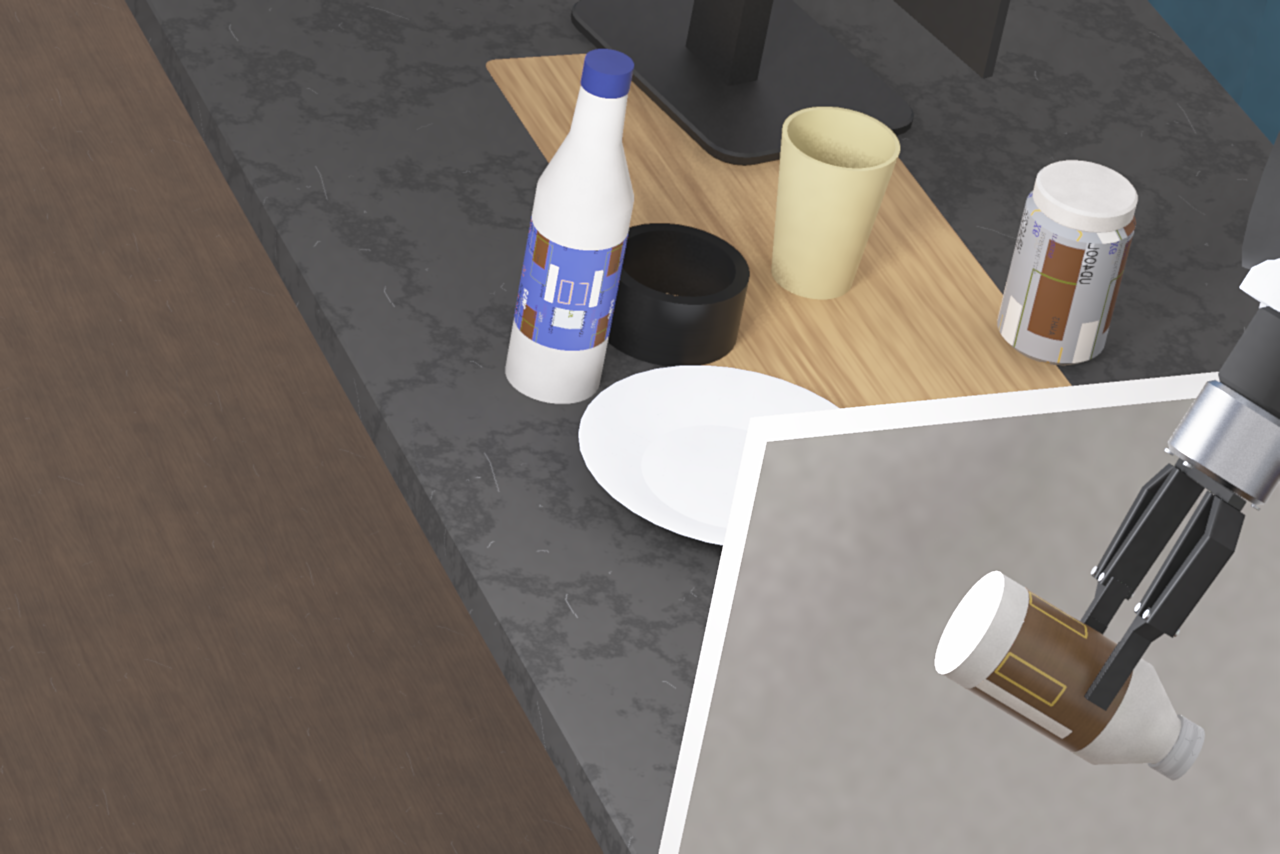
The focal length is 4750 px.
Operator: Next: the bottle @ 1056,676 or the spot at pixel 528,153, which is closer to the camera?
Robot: The bottle @ 1056,676.
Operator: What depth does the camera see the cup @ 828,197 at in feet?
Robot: 10.0 feet.
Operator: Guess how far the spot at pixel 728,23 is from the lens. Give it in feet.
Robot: 10.8 feet.
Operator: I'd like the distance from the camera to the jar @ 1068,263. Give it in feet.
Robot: 10.0 feet.
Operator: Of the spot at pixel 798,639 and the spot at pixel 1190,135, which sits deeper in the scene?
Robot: The spot at pixel 1190,135.
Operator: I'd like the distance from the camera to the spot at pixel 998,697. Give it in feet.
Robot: 7.6 feet.
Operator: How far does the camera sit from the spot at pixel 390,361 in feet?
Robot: 9.8 feet.
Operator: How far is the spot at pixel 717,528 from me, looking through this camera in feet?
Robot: 9.4 feet.
